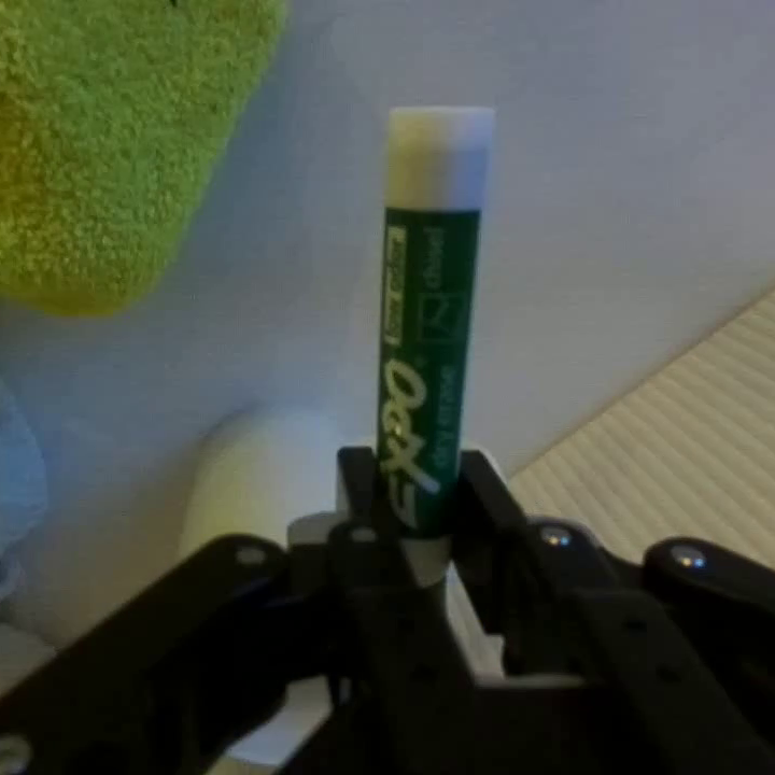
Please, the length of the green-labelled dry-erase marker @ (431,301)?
~79mm.

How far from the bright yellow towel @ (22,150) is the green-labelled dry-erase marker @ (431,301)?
~108mm.

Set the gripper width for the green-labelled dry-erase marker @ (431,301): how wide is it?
~16mm.

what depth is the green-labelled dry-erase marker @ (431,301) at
~135mm.

